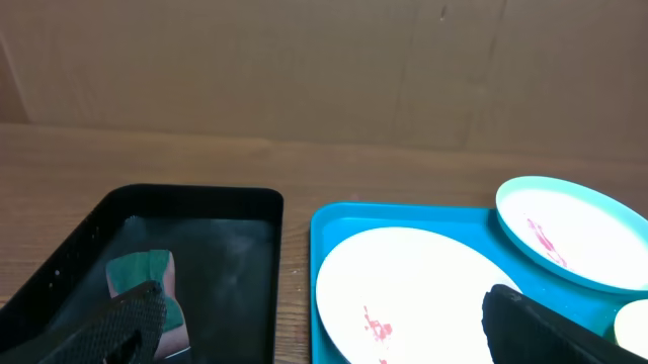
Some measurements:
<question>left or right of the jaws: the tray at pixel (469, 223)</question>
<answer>Looks like right.</answer>
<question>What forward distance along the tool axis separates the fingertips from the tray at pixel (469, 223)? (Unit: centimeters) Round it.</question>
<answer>Something like 28 cm.</answer>
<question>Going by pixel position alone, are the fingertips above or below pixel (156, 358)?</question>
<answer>In the picture, the fingertips are above pixel (156, 358).</answer>
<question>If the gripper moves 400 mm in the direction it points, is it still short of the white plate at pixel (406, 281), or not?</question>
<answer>No</answer>
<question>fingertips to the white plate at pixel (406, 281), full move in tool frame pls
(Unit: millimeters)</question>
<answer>Go 79 mm to the right, 155 mm down and 174 mm forward.</answer>
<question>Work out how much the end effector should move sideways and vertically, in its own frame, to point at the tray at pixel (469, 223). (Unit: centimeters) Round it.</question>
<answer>The sideways and vertical offset from the gripper's axis to the tray at pixel (469, 223) is 18 cm to the right and 16 cm down.</answer>
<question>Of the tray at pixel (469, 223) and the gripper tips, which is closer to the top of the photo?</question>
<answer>The tray at pixel (469, 223) is closer to the top edge than the gripper tips.</answer>
